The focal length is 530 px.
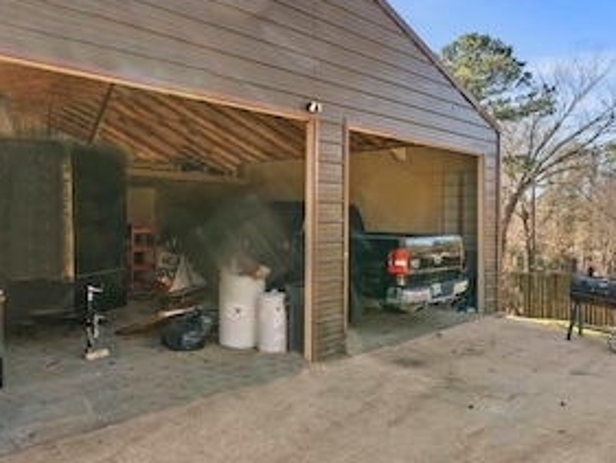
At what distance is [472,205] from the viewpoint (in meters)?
8.31

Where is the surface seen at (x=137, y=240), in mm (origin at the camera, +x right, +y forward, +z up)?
(-2934, 8821, -146)

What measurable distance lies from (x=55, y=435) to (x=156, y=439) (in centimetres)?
64

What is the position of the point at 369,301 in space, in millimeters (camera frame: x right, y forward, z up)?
(762, 6916, -903)

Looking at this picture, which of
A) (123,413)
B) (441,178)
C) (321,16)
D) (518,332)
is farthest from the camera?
(441,178)

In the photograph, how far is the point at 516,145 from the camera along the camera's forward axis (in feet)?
66.0

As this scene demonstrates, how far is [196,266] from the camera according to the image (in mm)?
8568

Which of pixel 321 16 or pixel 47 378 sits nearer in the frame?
pixel 47 378

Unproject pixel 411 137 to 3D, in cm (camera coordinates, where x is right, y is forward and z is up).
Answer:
(125, 669, 117)

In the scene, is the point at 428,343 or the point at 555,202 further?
the point at 555,202

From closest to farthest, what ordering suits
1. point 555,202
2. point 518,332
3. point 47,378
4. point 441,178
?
1. point 47,378
2. point 518,332
3. point 441,178
4. point 555,202

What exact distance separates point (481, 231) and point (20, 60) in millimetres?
6717

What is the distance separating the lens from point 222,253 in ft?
25.2

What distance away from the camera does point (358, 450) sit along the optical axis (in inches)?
131

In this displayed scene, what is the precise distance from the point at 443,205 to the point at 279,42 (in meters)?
4.62

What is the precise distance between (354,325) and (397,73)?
10.8ft

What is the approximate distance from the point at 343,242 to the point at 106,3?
3.21 metres

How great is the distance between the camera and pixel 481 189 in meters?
8.17

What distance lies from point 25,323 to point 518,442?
5.82 meters

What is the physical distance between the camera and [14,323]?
631 cm

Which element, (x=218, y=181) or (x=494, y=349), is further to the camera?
(x=218, y=181)

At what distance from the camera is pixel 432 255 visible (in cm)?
656

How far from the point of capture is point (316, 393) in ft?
14.1
